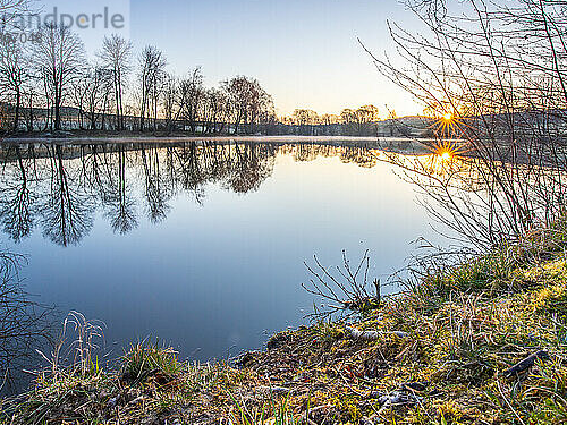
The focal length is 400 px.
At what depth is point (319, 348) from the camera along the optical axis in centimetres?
312

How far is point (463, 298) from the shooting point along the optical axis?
2619 mm

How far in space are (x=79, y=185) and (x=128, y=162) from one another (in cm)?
786

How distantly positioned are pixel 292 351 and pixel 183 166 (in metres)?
18.5

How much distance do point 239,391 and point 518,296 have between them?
68.5 inches

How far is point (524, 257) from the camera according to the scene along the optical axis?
10.3ft

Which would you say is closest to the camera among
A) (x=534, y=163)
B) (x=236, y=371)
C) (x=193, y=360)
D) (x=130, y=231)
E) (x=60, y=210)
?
(x=236, y=371)

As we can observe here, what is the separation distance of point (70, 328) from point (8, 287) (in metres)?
1.68

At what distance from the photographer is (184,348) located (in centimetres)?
369

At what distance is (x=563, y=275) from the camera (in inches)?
89.2

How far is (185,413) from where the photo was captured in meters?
2.18

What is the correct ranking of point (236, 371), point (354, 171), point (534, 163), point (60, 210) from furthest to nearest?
point (354, 171)
point (60, 210)
point (534, 163)
point (236, 371)

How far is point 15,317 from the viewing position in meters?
4.26

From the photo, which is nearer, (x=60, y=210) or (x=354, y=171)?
(x=60, y=210)

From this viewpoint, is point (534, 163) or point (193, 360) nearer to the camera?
point (193, 360)

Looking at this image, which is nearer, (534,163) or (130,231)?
(534,163)

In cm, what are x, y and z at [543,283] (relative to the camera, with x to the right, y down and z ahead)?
(162, 44, 243)

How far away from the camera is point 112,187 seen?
13.6m

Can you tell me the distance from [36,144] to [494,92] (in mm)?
39100

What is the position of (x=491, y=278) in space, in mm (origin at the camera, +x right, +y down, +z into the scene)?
(1522, 481, 2877)

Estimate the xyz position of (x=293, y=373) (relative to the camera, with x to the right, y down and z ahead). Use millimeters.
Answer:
(66, 1074, 2682)

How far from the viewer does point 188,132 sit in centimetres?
6245

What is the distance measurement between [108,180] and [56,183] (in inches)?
67.0
